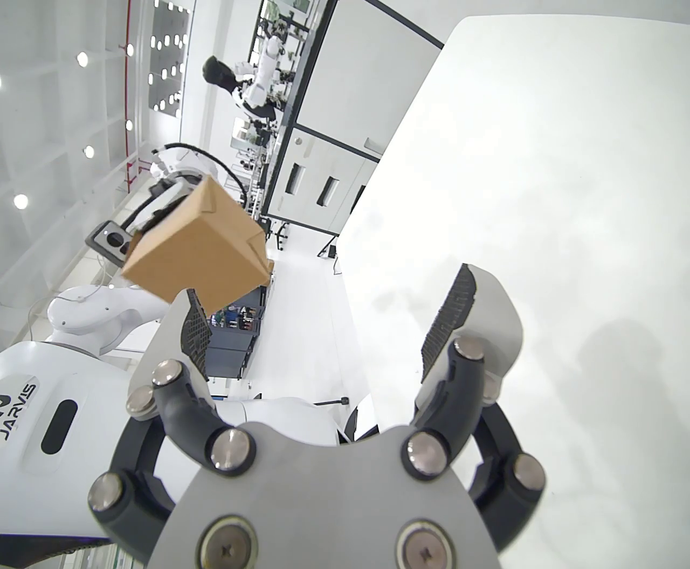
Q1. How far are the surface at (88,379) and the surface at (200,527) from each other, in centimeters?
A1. Around 47.5 centimeters.

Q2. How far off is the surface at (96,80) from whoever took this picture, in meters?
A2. Its depth is about 4.071 meters.

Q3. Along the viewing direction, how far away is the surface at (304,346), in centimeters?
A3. It's about 259.6 centimeters away.

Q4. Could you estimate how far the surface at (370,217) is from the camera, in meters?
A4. It's roughly 0.645 meters from the lens.

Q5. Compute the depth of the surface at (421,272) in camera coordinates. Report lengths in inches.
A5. About 17.2 inches.

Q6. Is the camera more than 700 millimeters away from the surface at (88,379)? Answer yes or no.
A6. No

